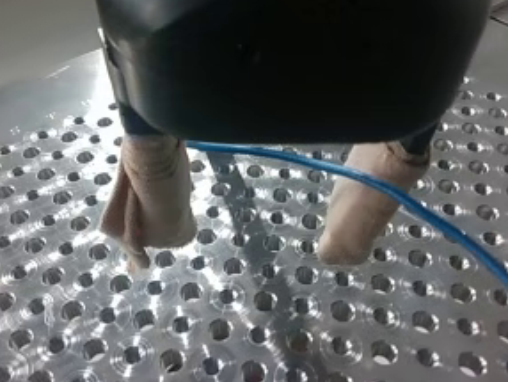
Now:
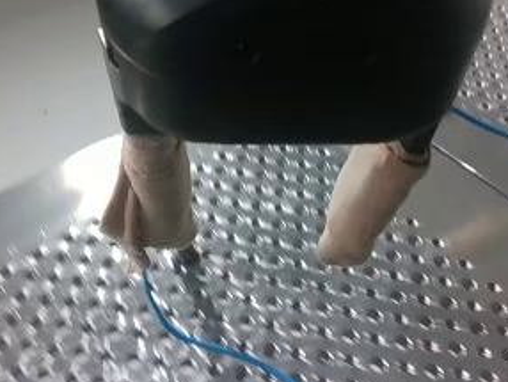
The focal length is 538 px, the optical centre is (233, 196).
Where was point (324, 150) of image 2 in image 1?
hidden
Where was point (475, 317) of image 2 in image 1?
out of view
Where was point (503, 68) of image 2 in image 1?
out of view
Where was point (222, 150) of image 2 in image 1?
hidden
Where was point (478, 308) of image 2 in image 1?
out of view
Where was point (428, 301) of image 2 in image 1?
out of view
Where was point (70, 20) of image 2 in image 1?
out of view
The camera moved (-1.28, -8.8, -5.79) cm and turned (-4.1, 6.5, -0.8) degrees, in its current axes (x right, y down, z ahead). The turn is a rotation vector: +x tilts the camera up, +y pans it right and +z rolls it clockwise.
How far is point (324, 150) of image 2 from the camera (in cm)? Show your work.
In image 1: hidden, so can't triangulate
Depth by eye ~ 38.8 cm
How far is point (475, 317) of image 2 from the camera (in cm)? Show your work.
In image 1: out of view, so can't triangulate
Depth by eye ~ 30.2 cm
